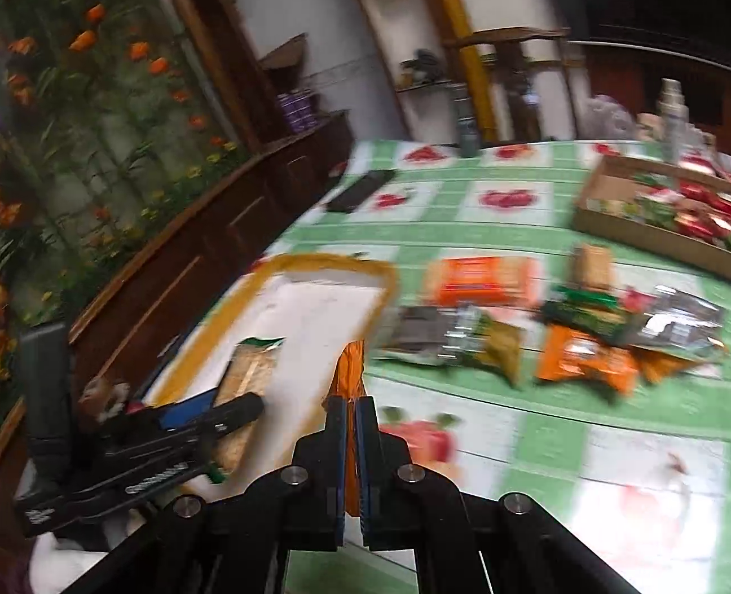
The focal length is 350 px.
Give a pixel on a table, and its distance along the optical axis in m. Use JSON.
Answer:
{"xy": [535, 436], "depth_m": 0.220}

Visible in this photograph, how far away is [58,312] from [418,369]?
107.5 centimetres

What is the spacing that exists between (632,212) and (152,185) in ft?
4.451

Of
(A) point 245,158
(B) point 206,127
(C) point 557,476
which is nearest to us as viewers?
(C) point 557,476

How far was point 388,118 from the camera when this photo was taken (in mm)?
1678

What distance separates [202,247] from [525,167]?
1095 millimetres

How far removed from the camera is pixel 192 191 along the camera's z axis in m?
1.179

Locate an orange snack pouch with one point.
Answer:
(350, 374)

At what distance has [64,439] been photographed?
113 millimetres

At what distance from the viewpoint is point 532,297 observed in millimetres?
319

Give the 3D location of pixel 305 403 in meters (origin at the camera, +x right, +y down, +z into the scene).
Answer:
(-0.055, 0.098, 0.309)

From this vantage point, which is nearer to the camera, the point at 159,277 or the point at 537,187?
the point at 537,187

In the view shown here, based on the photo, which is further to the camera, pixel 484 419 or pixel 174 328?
pixel 174 328

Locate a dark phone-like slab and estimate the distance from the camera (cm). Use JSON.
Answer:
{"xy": [360, 190], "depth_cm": 63.4}

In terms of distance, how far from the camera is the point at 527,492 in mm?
191

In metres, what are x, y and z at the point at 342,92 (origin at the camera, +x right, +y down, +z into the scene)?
(-0.110, -1.122, 1.660)

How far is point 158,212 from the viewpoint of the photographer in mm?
1055

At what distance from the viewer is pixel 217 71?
3.783ft

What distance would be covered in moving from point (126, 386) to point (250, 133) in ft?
4.416

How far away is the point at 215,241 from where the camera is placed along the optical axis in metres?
1.238

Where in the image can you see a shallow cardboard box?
(676, 221)
